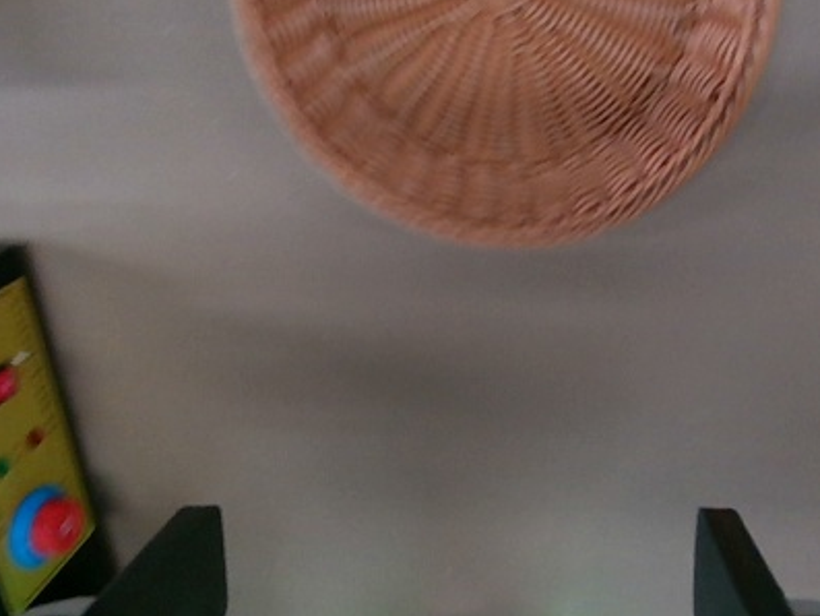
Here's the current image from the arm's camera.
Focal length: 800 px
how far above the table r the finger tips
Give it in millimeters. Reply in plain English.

The tips are 366 mm up.

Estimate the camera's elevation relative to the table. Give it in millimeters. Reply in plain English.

The camera is at 494 mm.

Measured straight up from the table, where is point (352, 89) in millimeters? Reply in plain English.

Its height is 19 mm.

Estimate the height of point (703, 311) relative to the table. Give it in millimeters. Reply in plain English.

It's 0 mm up.

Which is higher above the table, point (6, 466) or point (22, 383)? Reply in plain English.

Point (6, 466) is higher.

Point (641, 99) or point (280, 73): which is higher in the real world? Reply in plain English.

Point (280, 73) is higher.

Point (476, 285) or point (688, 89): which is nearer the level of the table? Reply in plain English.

Point (476, 285) is lower.

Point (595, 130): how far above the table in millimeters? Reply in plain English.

It's 15 mm up.

